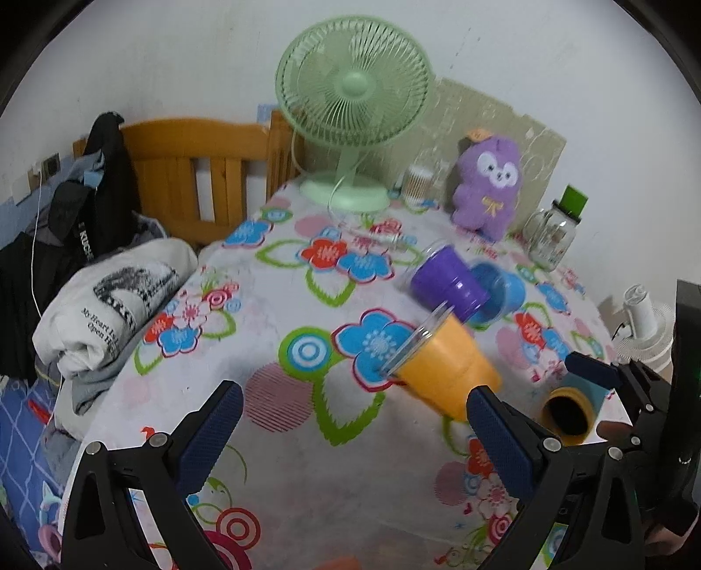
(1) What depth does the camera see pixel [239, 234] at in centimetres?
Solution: Estimated at 34.0 cm.
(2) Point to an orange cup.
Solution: [443, 373]
